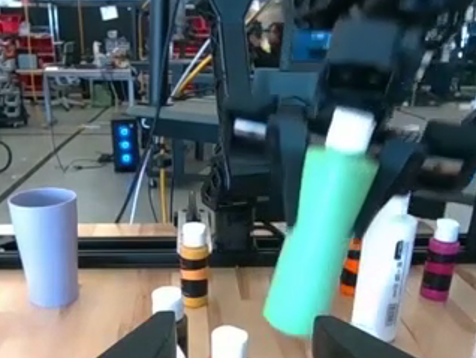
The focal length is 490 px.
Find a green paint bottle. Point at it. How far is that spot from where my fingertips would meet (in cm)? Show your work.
Where the fingertips would meet: pixel (246, 333), depth ~ 11.0 cm
Green paint bottle: pixel (322, 232), depth ~ 33.0 cm
Ahead = object depth - fingertip depth = 33.0 - 11.0 = 22.0 cm
Right of the fingertips ~ 7.2 cm
Down from the fingertips ~ -3.0 cm
Total distance = sqrt(ahead**2 + right**2 + down**2) = sqrt(22.0**2 + 7.2**2 + (-3.0)**2) = 23.3 cm
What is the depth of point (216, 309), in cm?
58.5
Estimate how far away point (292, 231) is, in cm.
34.4
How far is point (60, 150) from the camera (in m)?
4.765
